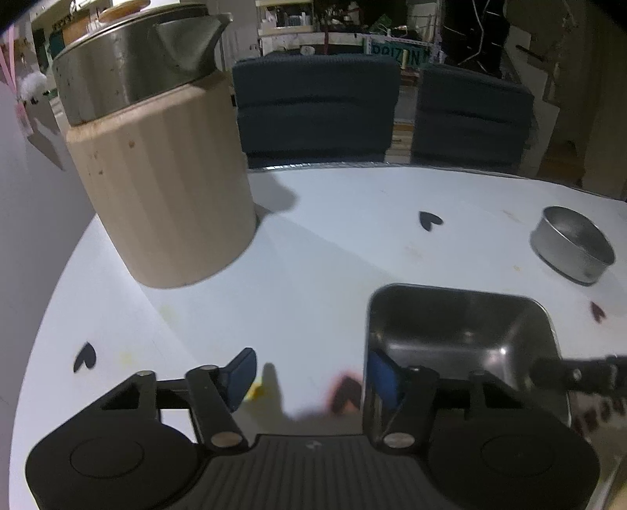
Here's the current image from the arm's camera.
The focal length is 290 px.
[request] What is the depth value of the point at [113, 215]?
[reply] I'd say 17.1 cm.
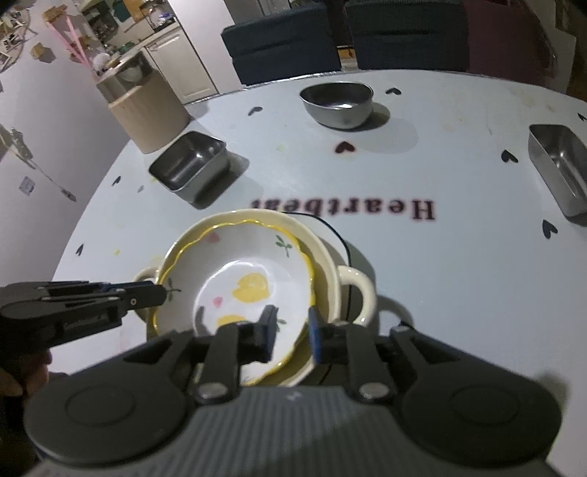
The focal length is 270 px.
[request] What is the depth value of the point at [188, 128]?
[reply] I'd say 52.8 cm.
